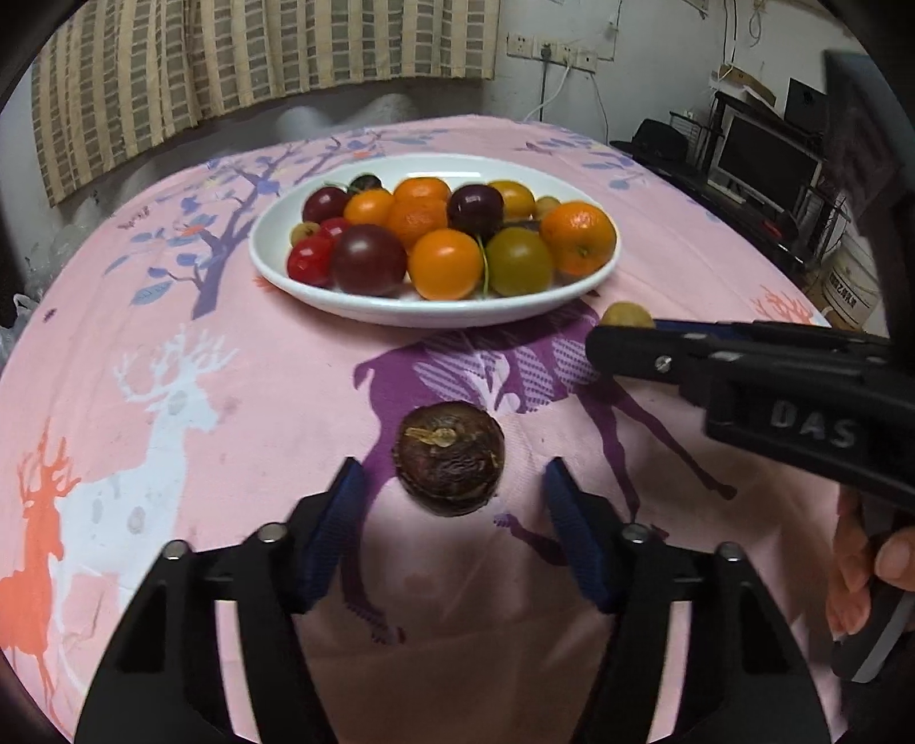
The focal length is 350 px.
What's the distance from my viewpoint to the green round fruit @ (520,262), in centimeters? 16.6 centimeters
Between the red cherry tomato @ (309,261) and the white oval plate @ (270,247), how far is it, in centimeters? 5.7 centimeters
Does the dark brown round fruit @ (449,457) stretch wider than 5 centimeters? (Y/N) N
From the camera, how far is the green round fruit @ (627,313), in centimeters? 12.6 centimeters
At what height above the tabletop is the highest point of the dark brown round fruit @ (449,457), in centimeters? 2.0 centimeters
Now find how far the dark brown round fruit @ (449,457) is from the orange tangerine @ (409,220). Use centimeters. 14.4 centimeters
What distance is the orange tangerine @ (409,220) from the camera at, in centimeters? 19.2 centimeters
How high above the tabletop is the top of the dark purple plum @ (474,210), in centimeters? 6.0 centimeters
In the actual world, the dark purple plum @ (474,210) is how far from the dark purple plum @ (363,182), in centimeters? 14.5 centimeters
